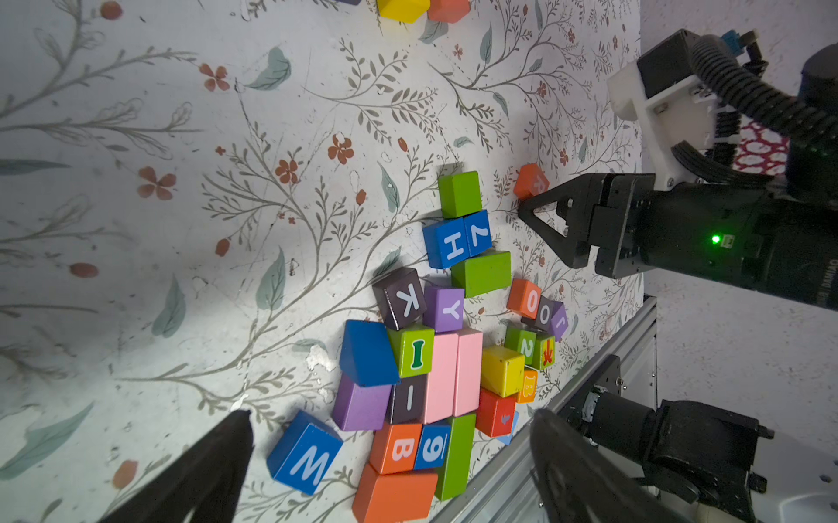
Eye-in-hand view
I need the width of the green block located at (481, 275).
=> about 30mm
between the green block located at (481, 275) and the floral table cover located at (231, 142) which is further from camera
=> the green block
